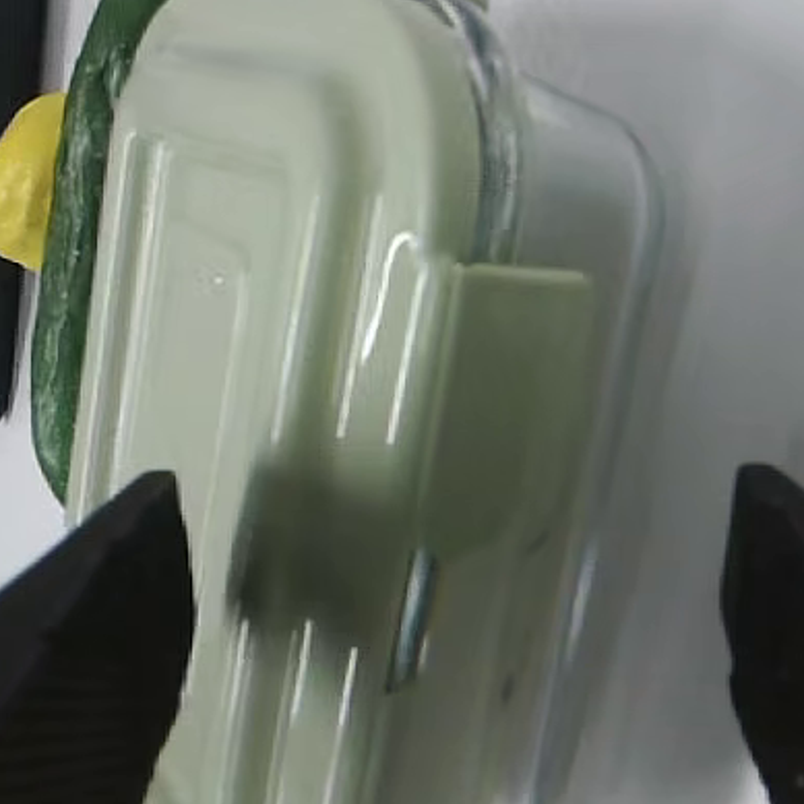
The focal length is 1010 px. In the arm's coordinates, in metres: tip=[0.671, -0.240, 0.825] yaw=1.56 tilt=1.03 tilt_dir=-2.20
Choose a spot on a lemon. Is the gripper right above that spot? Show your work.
Lemon: at (13, 180)
Spot straight below the gripper: (451, 537)
Gap right in the picture ≈ -0.234 m
Gap up in the picture ≈ 0.089 m
Picture right, in the arm's axes = (cos(yaw), sin(yaw)) = (cos(1.56), sin(1.56)) = (0.011, 1.000)
Picture up, in the arm's axes = (-sin(yaw), cos(yaw)) = (-1.000, 0.011)
Move = gap right · picture right + gap up · picture up = -0.234 · (0.011, 1.000) + 0.089 · (-1.000, 0.011) = (-0.092, -0.233) m
Goal = tip + move = (0.671, -0.240) + (-0.092, -0.233) = (0.579, -0.473) m
Distance to move = √((-0.092)² + (-0.233)²) = 0.251 m
Lined up (within 0.02 m)? 0.251 ≥ 0.02, so no
